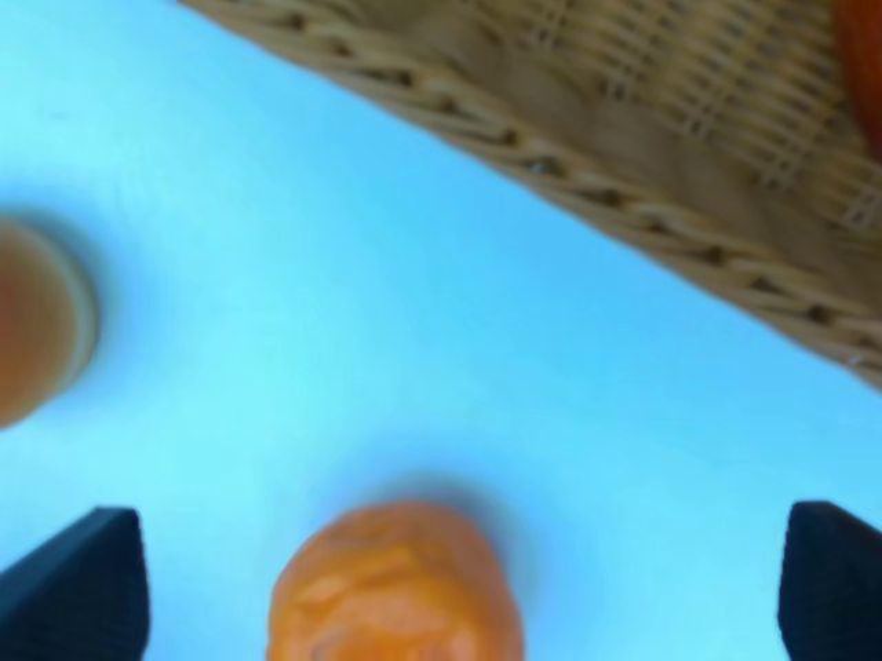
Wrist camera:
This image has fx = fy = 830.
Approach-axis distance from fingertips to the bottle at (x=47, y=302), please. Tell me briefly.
The approach-axis offset between the TCP and the bottle at (x=47, y=302) is 117mm.
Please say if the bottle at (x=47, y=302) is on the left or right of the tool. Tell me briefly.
To grasp the bottle at (x=47, y=302), the jaws have to slide left.
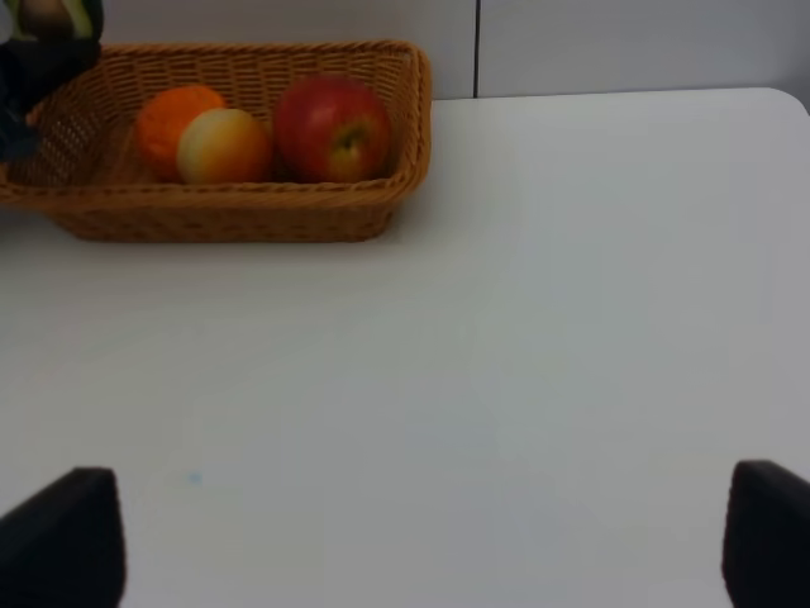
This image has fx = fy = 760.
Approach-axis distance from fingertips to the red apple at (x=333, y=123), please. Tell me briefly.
The approach-axis offset between the TCP and the red apple at (x=333, y=123) is 435mm.
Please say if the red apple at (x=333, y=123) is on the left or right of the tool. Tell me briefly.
To grasp the red apple at (x=333, y=123), the jaws have to slide left.
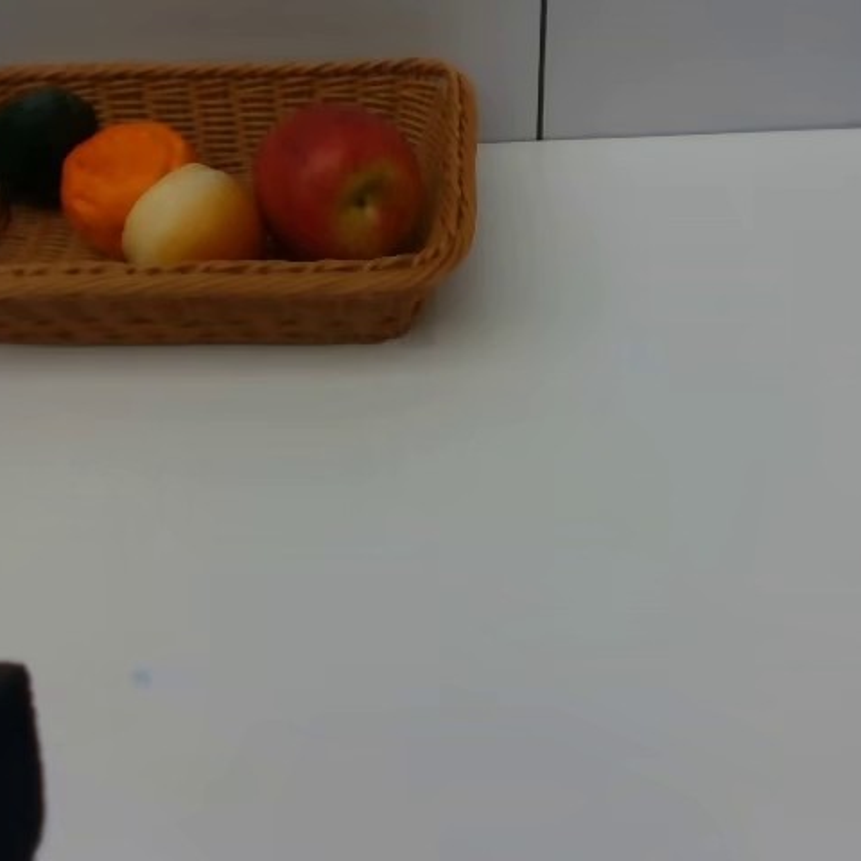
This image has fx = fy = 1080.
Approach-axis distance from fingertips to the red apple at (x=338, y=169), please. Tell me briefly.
The approach-axis offset between the TCP and the red apple at (x=338, y=169) is 436mm.
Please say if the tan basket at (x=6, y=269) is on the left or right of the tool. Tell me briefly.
To grasp the tan basket at (x=6, y=269), the jaws have to slide left.
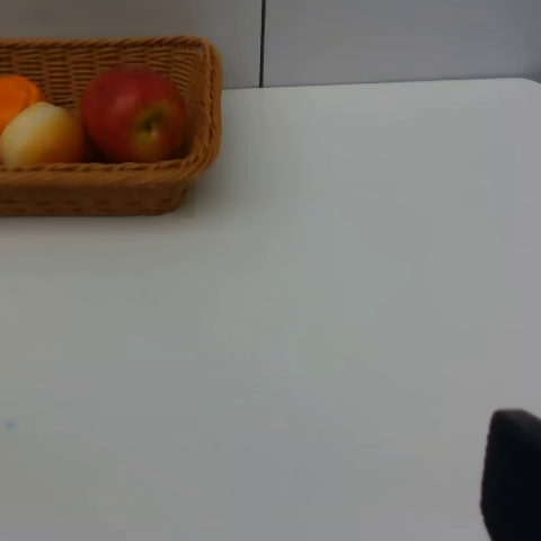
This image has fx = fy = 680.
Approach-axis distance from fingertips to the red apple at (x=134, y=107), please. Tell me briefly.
The approach-axis offset between the TCP and the red apple at (x=134, y=107) is 435mm.
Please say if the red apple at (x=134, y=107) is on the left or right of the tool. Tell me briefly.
To grasp the red apple at (x=134, y=107), the jaws have to slide left.
